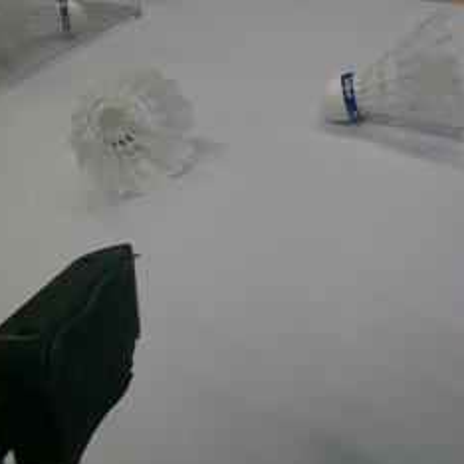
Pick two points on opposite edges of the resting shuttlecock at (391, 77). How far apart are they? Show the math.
True size: about 7.2 cm
Endpoints: (323, 88), (458, 68)
Size in pixels = sqrt((458 - 323)^2 + (88 - 68)^2) = 136 px
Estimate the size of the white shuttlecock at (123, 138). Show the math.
True size: about 6.4 cm
Endpoints: (78, 161), (189, 105)
Size in pixels = sqrt((189 - 78)^2 + (161 - 105)^2) = 124 px
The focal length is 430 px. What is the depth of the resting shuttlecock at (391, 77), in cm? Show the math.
Distance = focal length * true size / size in pixels = 430 * 7.2 / 136 = 22.8 cm
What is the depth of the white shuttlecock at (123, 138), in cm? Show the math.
Distance = focal length * true size / size in pixels = 430 * 6.4 / 124 = 22.2 cm
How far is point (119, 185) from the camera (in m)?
0.23
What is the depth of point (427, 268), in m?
0.18
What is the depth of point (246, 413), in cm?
14.3
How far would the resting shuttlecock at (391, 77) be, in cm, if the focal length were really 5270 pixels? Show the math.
Distance = focal length * true size / size in pixels = 5270 * 7.2 / 136 = 279.0 cm
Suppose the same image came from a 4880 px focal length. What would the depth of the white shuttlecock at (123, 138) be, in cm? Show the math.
Distance = focal length * true size / size in pixels = 4880 * 6.4 / 124 = 251.9 cm
